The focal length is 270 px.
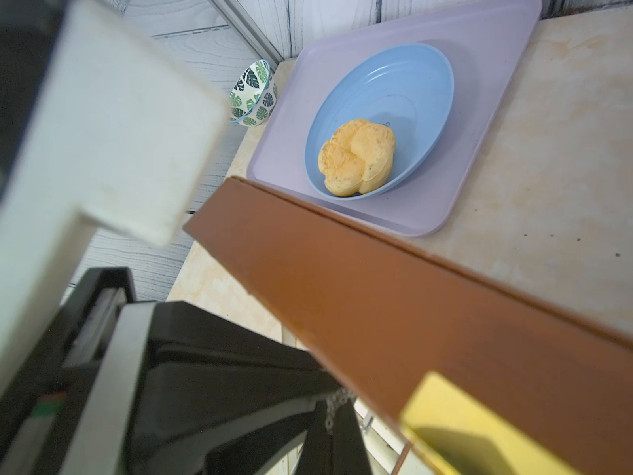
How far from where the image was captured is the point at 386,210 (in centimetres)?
30.0

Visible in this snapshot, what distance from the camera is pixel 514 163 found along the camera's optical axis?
0.774 feet

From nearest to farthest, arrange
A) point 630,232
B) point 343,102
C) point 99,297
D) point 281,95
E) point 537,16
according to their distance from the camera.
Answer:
1. point 99,297
2. point 630,232
3. point 537,16
4. point 343,102
5. point 281,95

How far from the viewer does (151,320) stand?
7.3 centimetres

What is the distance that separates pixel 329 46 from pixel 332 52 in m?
0.02

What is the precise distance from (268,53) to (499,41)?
1.468ft

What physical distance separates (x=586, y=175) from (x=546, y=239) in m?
0.06

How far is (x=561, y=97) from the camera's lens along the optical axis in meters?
0.23

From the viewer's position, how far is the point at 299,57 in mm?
499

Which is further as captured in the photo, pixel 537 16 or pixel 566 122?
pixel 537 16

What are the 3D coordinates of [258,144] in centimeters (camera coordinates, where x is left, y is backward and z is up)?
(10.6, -51.0, 15.9)

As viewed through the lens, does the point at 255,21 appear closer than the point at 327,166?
No

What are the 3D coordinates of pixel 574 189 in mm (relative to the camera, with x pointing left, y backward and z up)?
(-205, -204, 36)

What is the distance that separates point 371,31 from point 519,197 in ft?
1.07

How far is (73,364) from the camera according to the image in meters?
0.06

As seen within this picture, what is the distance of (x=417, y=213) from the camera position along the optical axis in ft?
0.90

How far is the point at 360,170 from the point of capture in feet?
0.97
